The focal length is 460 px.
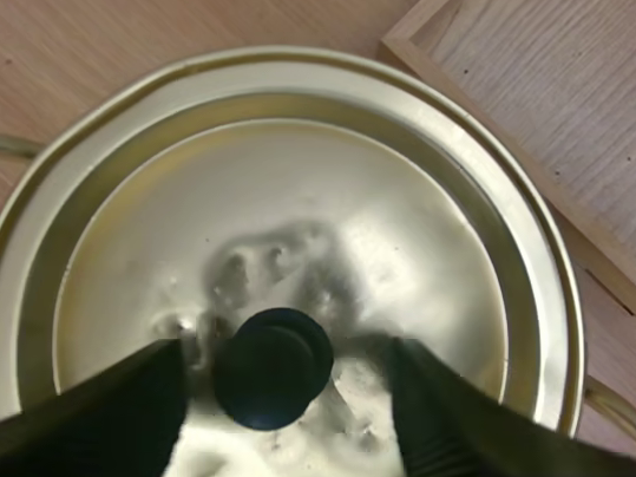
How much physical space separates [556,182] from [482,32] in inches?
2.81

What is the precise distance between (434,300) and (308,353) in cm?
4.0

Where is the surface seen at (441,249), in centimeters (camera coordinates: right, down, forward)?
(3.5, 0.3, 12.9)

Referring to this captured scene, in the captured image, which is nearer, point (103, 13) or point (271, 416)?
point (271, 416)

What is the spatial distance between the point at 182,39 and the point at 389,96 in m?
0.124

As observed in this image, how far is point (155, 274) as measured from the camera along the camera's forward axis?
0.446 ft

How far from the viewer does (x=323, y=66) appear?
0.421 feet

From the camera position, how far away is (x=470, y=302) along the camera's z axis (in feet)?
0.425

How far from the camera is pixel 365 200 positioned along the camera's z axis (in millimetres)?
130

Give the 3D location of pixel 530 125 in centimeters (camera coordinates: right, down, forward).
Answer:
(9.0, -4.8, 19.1)

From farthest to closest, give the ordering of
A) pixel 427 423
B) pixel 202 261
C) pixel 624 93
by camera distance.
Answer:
pixel 624 93
pixel 202 261
pixel 427 423

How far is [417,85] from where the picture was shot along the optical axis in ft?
0.418

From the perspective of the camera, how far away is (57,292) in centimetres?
13.5

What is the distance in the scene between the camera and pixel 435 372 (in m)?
0.100

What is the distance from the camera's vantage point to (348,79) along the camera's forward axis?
0.421ft

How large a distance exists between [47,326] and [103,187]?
43 millimetres

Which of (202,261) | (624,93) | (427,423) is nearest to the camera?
(427,423)

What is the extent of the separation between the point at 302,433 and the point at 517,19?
7.29 inches

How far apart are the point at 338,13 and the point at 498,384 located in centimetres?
16.7

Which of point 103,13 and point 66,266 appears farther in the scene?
point 103,13

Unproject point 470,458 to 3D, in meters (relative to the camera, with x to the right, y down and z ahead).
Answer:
(0.023, 0.033, 0.068)

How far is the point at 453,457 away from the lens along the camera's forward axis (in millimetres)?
76

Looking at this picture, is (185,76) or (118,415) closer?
(118,415)
